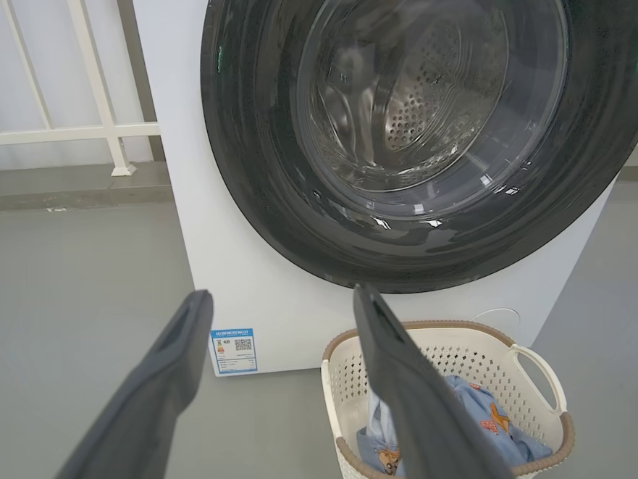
In terms of depth, which comes first from the camera: the point at (586, 159) or the point at (6, 100)? Use a full sentence.
Comparing the point at (586, 159) and the point at (6, 100), the smaller distance from the camera belongs to the point at (586, 159).

depth from camera for the point at (339, 478)
Use a full sentence.
In this image, the depth of the point at (339, 478) is roughly 48.7 cm.

Okay, the point at (239, 41) versus the point at (616, 166): which one's closer to the camera? Use a full sentence.
Comparing the point at (239, 41) and the point at (616, 166), the smaller distance from the camera belongs to the point at (239, 41).

Work out how much farther the point at (39, 85) lies from the camera than the point at (226, 413) does. Use a full sentence.
Measured from the camera, the point at (39, 85) sits behind the point at (226, 413) by 43.7 cm.

Calculate the distance from the point at (6, 100) to the point at (586, 159). Use a full sentence.
The segment joining the point at (6, 100) and the point at (586, 159) has a length of 142.2 cm.

How much is the distance from the point at (239, 41) to the point at (226, 413)? Use a full sentence.
The point at (226, 413) lies at a distance from the point at (239, 41) of about 51.9 cm.

